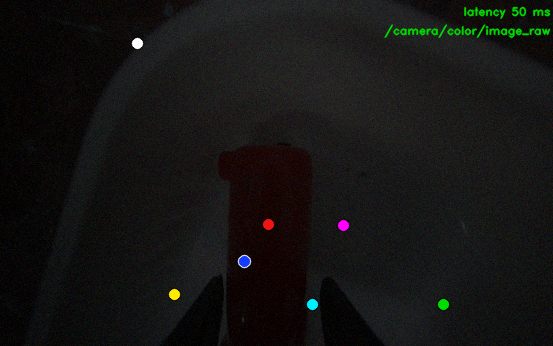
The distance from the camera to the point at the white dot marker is 10.9 cm.
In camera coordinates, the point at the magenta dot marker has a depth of 10.5 cm.
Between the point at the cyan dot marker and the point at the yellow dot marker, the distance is 8.4 cm.
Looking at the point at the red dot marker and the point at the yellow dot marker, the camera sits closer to the point at the red dot marker.
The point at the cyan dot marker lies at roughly 11.3 cm from the camera.
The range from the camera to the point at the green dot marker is 10.0 cm.
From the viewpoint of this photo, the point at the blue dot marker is 7.4 cm away.
